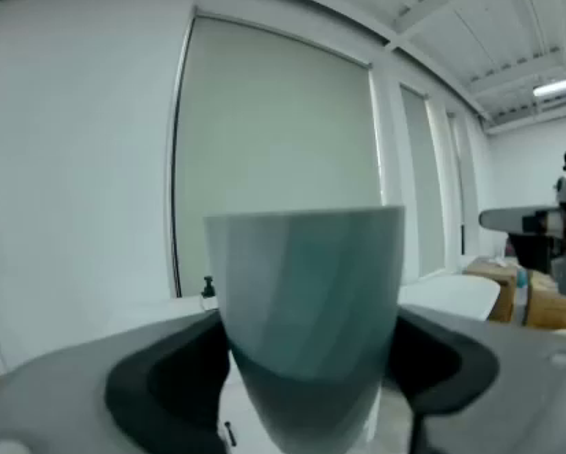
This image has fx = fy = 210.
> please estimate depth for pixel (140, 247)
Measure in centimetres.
90.9 cm
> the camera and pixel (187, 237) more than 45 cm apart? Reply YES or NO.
YES
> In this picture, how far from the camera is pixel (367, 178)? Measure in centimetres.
163.9 cm
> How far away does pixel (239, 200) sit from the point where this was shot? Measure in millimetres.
1204 mm
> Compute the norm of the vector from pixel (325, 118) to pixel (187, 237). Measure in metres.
1.306 m
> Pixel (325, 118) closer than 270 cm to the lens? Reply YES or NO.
YES
